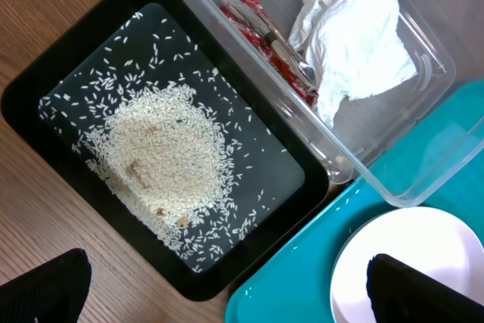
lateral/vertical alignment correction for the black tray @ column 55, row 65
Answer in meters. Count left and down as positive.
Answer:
0.164, -0.034
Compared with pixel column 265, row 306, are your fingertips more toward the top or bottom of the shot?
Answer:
Top.
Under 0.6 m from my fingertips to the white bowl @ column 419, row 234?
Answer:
Yes.
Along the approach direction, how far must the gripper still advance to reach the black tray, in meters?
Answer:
0.212
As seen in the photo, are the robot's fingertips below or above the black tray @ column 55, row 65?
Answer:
Below.
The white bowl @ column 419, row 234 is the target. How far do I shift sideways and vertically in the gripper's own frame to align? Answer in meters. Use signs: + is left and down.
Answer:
-0.220, 0.150
